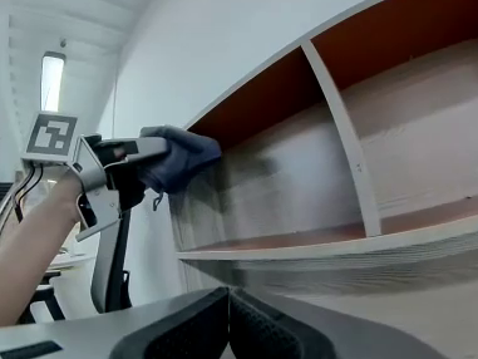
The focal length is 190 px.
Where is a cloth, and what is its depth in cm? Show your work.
Position in the image: (193, 153)
Edges: (180, 129), (180, 191)
Span in the image = 191 - 129 = 62 px
Physical span ≈ 9.8 cm
Depth = focal length * physical span / span in the image = 190 * 9.8 / 62 = 30.0 cm
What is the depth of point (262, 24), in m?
0.344
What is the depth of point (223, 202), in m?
0.428
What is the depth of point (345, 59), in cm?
18.3
